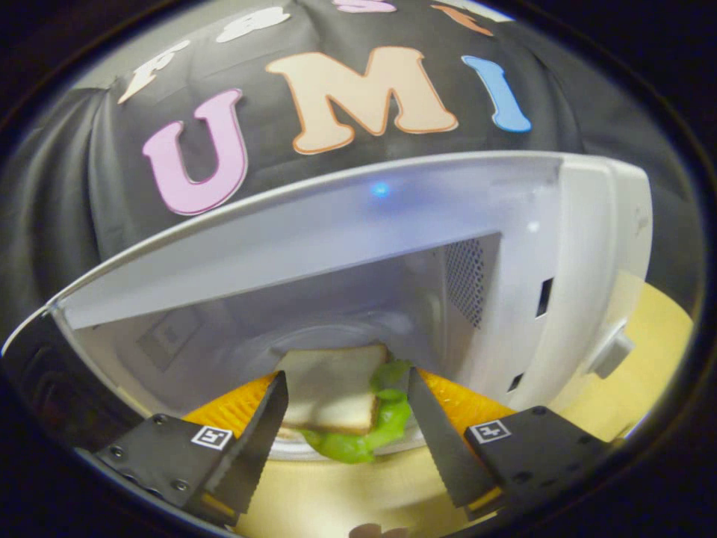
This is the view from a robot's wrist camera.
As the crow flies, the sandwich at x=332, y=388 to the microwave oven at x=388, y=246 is 0.15 m.
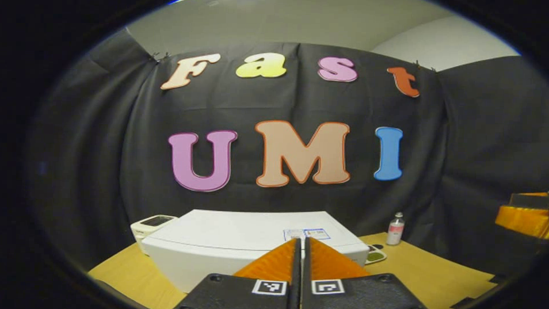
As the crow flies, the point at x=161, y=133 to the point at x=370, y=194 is 0.95 m.
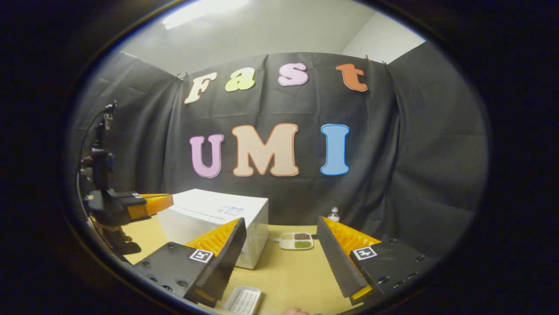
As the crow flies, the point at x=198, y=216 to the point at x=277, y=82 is 0.90 m.
